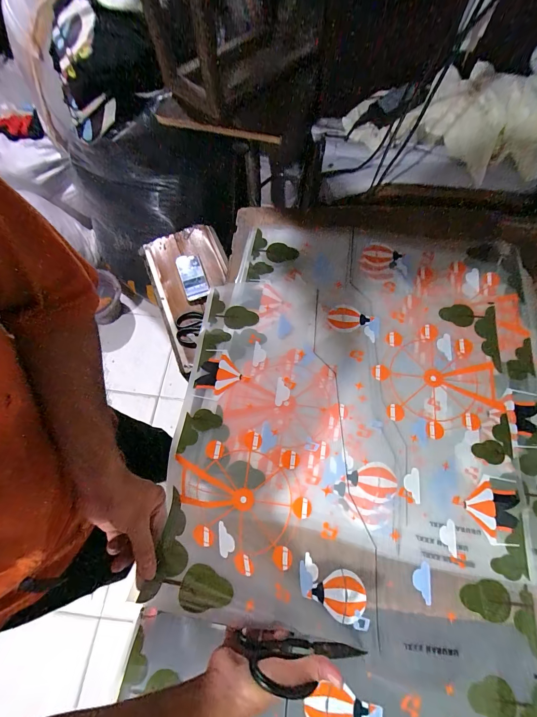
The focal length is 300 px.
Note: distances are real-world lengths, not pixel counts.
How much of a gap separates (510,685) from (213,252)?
3.546 feet

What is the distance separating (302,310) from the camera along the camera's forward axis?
631mm

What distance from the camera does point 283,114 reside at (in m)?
0.73

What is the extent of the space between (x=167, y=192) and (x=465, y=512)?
1.27m

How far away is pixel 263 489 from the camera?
507mm

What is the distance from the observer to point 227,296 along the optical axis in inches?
25.11

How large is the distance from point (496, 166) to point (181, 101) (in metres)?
0.90

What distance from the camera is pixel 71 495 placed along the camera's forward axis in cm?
33.2

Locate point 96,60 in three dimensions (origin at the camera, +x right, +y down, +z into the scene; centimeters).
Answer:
(-50.4, -87.4, 87.1)

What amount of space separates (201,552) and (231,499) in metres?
0.10

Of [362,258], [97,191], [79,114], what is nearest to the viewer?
[362,258]

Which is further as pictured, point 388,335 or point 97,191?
point 97,191

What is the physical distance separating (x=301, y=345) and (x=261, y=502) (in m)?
0.30

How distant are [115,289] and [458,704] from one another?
1.64 metres

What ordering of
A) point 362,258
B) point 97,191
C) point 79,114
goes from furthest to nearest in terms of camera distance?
point 97,191 → point 79,114 → point 362,258

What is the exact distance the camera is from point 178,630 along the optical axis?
0.44 m

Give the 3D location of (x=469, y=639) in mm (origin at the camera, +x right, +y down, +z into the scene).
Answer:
(292, 406, 430)

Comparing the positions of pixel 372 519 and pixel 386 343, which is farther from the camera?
pixel 386 343

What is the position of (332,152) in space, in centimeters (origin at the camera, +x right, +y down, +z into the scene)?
(16.1, -51.6, 74.4)

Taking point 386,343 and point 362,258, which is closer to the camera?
point 386,343

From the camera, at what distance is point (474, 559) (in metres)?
0.47

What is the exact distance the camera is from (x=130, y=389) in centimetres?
134.3

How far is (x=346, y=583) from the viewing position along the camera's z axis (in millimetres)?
454
